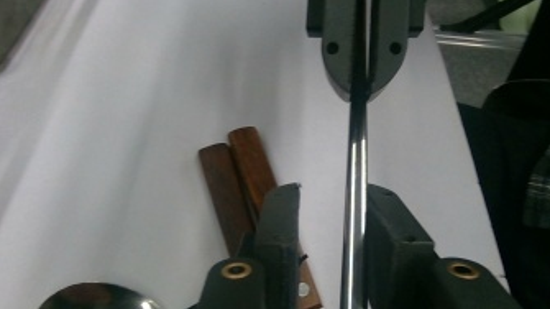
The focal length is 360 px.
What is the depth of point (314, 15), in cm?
8.2
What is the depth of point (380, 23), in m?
0.07
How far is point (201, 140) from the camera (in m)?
0.19
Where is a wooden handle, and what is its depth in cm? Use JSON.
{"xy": [219, 168], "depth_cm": 17.3}
